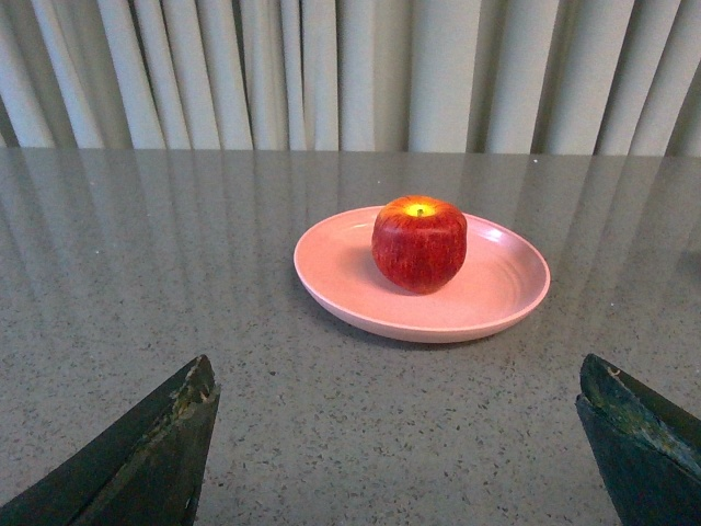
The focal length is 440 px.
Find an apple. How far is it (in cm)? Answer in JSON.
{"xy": [420, 230], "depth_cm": 30.3}
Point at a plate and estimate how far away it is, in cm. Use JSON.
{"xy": [502, 282], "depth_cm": 34.8}
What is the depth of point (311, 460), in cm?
21.1
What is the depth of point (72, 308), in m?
0.32
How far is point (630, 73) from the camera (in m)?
0.65
